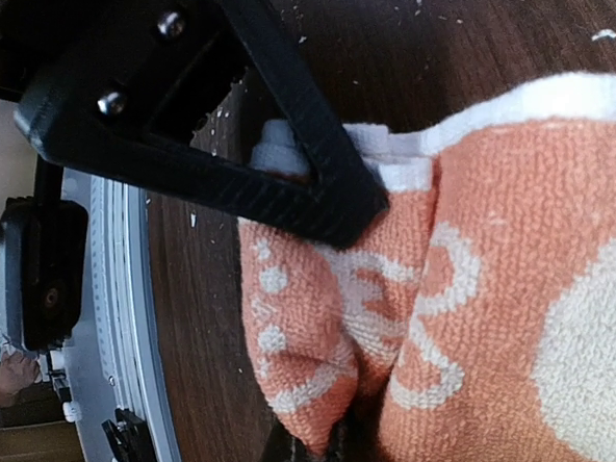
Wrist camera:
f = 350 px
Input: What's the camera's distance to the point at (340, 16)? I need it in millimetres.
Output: 110 millimetres
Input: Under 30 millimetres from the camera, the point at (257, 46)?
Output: no
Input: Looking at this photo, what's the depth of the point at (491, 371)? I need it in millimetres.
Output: 63 millimetres
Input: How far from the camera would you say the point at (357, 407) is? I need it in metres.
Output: 0.082 metres
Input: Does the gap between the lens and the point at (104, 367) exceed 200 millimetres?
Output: yes
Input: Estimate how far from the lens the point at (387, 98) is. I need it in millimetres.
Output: 98 millimetres
